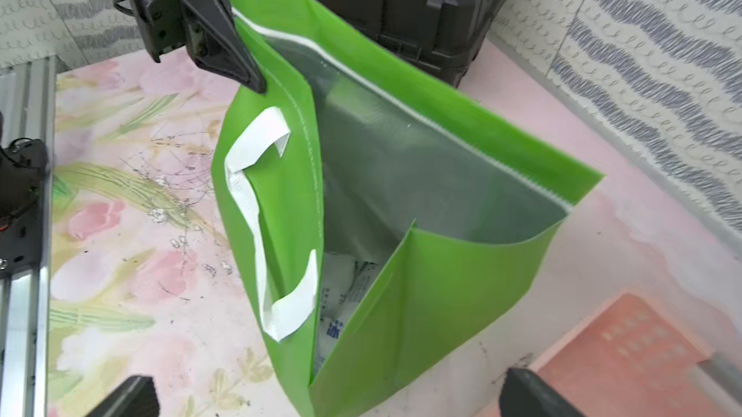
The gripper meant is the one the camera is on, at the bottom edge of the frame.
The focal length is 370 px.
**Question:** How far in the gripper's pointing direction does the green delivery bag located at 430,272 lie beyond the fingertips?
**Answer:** 79 mm

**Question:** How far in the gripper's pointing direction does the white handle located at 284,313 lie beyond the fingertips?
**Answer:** 131 mm

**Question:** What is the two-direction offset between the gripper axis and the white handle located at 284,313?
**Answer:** 31 mm left and 106 mm down

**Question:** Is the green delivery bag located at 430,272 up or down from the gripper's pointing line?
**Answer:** down

